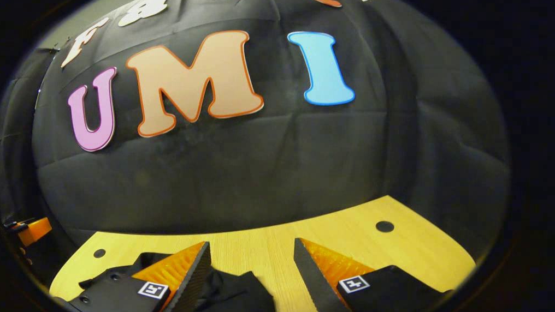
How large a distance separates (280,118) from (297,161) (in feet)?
0.463

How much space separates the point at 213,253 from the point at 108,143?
1.615 feet

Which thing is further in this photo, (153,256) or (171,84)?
(171,84)

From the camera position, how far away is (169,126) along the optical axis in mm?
411

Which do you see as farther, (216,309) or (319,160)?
(319,160)

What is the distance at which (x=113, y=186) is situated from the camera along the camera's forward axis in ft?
1.288

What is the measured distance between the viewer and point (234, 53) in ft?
1.320

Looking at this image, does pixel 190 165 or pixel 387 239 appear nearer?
pixel 387 239

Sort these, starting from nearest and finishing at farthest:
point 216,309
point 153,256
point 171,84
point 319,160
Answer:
point 216,309 → point 153,256 → point 171,84 → point 319,160

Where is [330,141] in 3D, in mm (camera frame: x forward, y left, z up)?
(499, -151, 52)

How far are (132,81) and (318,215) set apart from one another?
2.431 feet

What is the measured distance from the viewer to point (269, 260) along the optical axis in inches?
12.93

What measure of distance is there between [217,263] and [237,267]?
0.167 feet

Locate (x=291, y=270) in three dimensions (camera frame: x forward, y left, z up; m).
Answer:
(0.292, -0.039, -0.254)

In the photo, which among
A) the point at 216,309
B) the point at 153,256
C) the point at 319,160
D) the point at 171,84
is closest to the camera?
the point at 216,309

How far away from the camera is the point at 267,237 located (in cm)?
41.8

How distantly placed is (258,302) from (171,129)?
49.0 cm

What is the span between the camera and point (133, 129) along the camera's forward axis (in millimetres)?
387

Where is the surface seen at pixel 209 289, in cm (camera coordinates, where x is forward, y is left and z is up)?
(22.0, 11.3, -27.3)

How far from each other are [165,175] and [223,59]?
39.8cm

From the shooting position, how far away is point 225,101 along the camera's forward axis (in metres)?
0.433

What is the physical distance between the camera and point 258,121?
45.9 cm

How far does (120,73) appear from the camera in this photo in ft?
1.091
